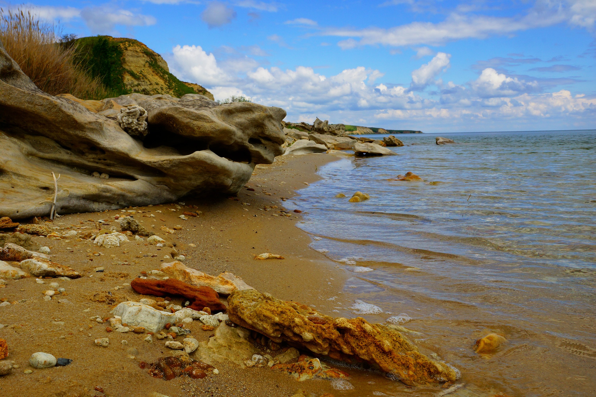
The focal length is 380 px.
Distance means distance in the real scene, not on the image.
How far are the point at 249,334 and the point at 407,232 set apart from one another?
5.02 meters

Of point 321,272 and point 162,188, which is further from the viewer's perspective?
point 162,188

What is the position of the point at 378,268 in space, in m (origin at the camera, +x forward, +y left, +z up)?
(5.43, -1.14, -1.00)

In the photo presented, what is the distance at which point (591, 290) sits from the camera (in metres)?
4.40

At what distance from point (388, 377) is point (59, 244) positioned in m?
3.53

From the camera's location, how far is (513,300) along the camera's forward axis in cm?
421

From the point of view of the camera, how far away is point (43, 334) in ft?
7.52

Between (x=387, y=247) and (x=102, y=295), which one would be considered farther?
(x=387, y=247)

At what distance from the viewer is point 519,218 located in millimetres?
7922

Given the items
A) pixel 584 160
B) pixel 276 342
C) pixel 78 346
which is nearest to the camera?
pixel 78 346

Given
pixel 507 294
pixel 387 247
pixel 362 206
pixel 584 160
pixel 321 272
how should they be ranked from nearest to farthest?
pixel 507 294
pixel 321 272
pixel 387 247
pixel 362 206
pixel 584 160

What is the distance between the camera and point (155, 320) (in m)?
2.69

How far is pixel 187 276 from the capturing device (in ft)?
12.3

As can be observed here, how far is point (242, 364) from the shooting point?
8.57 feet

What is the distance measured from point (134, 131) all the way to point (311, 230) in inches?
148

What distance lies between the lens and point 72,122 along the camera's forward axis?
5.79 metres

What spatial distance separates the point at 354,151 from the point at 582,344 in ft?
94.1

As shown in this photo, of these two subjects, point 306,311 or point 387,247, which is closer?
point 306,311

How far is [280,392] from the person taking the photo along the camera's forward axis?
2.44 m

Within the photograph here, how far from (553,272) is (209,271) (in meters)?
4.40

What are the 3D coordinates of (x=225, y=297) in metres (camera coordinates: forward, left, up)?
(3.68, 0.69, -0.95)

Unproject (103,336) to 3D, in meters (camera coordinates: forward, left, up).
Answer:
(2.43, 1.23, -0.88)

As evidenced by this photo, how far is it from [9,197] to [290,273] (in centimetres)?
364
